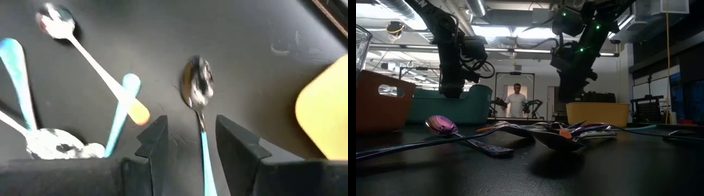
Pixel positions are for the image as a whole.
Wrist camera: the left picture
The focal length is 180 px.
How far do the fingertips need to slide left or right to match up with the silver-bowled spoon seen at (196, 86)? (Unit: inches)
0.5 in to the right

What is the depth gap between the gripper fingertips and the silver-bowled spoon seen at (196, 86), along the approach direction only? (Unit: inches)
3.1 in

